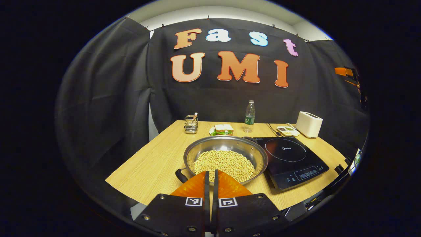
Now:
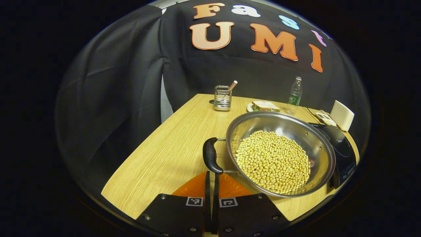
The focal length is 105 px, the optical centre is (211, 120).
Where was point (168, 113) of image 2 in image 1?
[154, 134]
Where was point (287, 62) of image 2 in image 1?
[250, 85]
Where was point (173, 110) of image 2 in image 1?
[158, 132]
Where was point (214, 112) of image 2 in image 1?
[185, 135]
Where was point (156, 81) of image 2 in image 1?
[144, 108]
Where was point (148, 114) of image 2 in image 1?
[139, 135]
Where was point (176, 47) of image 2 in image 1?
[159, 79]
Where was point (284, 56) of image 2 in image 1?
[246, 81]
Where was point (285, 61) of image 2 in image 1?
[247, 85]
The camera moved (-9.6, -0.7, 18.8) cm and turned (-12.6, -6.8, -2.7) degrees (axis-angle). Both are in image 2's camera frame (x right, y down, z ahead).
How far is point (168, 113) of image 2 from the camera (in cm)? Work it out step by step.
Match in image 1: (154, 134)
Lens distortion: too large to triangulate
Depth ~ 78.2 cm
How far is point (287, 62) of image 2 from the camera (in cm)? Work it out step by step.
Match in image 1: (250, 85)
Lens distortion: too large to triangulate
Depth ~ 46.5 cm
